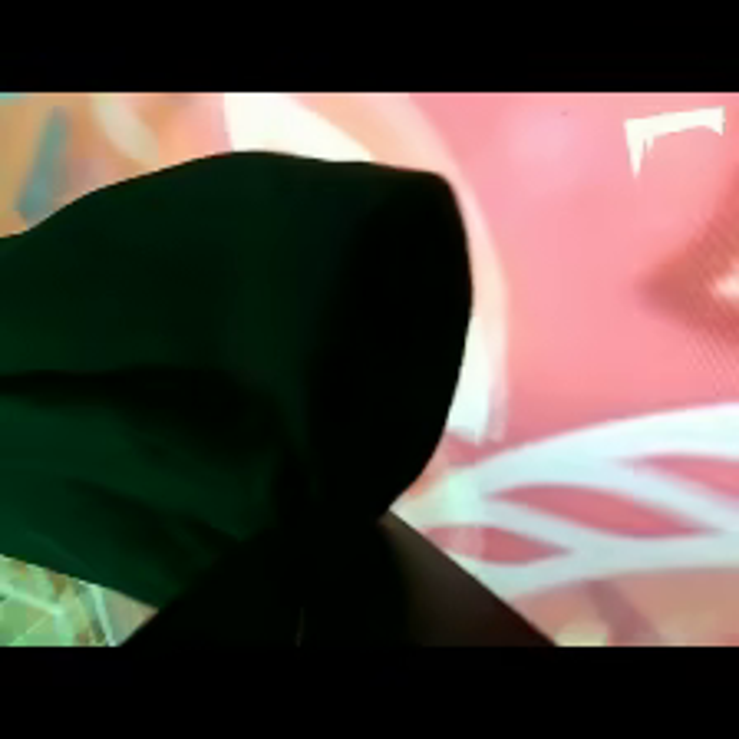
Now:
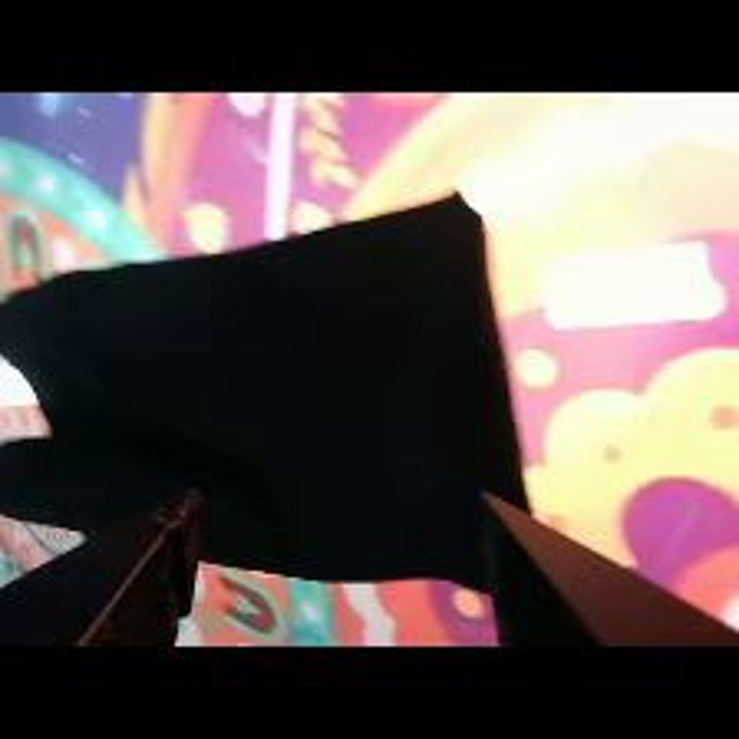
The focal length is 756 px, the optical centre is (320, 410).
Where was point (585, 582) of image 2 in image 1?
on the gripper
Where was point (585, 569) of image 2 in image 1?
on the gripper
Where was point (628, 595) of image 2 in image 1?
on the gripper
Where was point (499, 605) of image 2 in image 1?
on the gripper
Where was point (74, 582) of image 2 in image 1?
on the gripper
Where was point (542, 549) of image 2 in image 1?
on the gripper
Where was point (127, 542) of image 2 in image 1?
on the gripper
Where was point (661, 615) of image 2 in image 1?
on the gripper
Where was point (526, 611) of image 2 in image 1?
on the gripper
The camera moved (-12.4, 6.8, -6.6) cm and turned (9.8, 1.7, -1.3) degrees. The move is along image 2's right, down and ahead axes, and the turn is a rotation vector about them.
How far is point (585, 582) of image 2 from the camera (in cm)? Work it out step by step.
In image 1: it moves with the camera, so can't triangulate
Estimated depth ≈ 14.3 cm
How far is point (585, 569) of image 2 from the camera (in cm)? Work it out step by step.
In image 1: it moves with the camera, so can't triangulate
Estimated depth ≈ 14.9 cm
